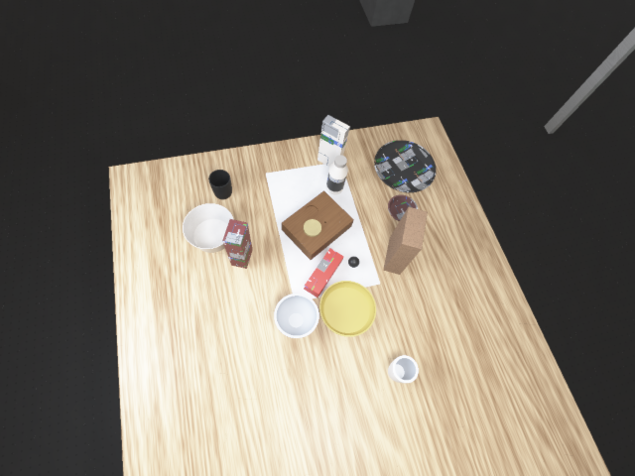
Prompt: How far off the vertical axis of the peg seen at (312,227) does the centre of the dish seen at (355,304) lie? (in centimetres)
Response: 20.8

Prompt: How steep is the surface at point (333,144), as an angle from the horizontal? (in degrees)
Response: 90

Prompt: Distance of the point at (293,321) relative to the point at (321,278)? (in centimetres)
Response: 12.0

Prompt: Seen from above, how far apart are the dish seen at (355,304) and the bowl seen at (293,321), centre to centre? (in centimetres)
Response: 12.2

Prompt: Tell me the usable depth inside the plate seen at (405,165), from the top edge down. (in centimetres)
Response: 1.6

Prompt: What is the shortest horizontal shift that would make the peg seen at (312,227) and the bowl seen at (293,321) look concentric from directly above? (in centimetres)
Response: 22.0

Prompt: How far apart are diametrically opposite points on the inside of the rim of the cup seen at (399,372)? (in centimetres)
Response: 4.5

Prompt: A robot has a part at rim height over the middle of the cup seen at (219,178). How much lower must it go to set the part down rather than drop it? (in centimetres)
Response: 6.2

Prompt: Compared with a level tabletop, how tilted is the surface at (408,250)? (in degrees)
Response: 89

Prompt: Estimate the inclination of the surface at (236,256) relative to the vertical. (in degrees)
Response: 0

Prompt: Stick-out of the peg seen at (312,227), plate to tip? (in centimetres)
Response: 0.7

